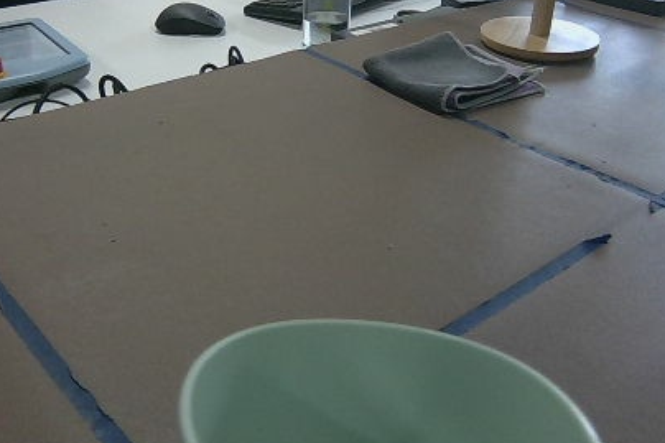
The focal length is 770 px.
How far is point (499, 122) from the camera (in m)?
0.651
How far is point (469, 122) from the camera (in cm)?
65.0
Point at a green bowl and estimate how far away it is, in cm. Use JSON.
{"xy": [330, 420], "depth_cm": 17.3}
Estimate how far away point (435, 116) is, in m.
0.663
